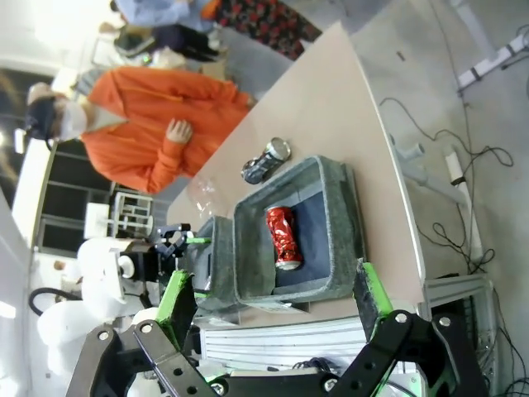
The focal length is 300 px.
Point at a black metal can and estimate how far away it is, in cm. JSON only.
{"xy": [266, 162], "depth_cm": 67.3}
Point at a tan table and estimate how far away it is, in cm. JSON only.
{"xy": [331, 91], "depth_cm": 58.2}
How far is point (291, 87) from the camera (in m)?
0.706
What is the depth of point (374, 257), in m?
0.450
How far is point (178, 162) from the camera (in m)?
1.155
